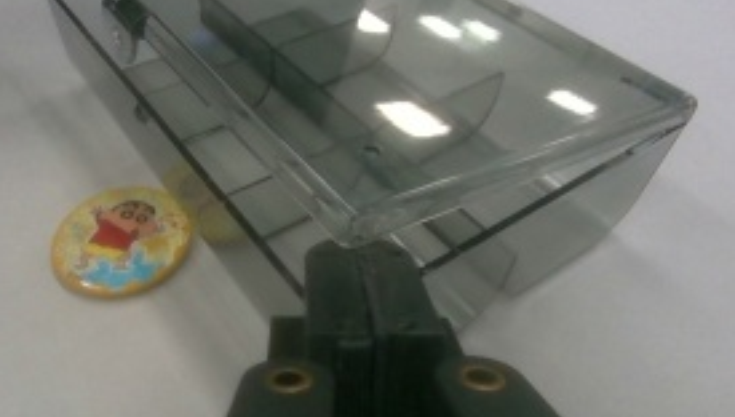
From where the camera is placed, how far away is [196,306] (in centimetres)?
16.7

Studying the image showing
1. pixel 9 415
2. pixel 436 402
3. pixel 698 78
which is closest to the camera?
pixel 436 402

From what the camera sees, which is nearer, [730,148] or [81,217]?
[81,217]

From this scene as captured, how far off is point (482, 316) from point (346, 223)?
3.32 inches

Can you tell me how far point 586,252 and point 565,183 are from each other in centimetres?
5.5

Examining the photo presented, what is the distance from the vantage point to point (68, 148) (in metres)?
0.21

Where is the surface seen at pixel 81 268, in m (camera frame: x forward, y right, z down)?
(0.165, -0.086, 0.018)

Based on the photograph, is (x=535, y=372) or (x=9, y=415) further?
(x=535, y=372)

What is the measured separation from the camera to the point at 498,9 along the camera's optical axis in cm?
21.6

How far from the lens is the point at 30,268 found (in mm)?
170

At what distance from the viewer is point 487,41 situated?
0.22m

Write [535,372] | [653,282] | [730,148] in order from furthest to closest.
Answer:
1. [730,148]
2. [653,282]
3. [535,372]

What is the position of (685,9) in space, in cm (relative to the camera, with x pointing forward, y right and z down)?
(32.0, 15.9, -10.0)

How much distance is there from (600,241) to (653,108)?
4.6 centimetres

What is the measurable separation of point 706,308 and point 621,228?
0.04 m

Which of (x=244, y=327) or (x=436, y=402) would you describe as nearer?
(x=436, y=402)

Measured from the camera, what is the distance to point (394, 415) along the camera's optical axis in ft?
0.25

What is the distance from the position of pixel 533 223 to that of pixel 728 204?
0.11 metres

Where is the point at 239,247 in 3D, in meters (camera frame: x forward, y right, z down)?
(0.143, -0.032, 0.010)

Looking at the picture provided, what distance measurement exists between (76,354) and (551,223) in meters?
0.13

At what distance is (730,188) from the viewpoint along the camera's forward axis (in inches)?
8.89

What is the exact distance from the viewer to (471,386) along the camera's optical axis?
0.226ft

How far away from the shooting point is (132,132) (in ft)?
0.62
